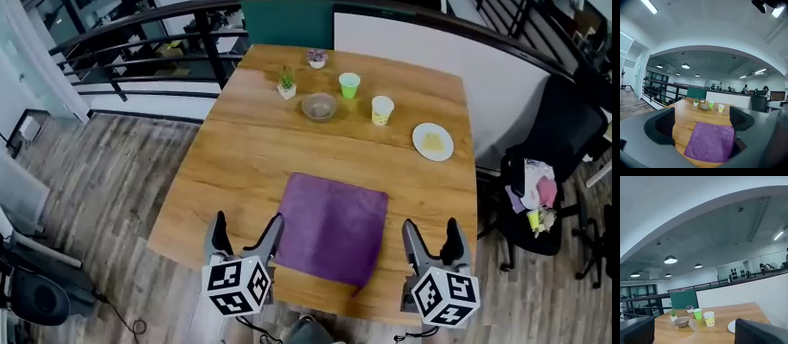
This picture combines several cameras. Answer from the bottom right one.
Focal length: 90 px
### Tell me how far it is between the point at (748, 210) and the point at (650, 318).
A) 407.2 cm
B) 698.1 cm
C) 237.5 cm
A)

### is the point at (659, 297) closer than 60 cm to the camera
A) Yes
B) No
B)

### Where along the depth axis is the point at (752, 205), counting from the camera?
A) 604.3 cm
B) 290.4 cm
B)

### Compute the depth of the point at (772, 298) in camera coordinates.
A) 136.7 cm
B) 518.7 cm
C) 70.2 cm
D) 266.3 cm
C)

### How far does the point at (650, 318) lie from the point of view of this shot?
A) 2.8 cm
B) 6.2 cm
B)

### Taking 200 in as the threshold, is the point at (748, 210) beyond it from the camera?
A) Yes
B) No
B)

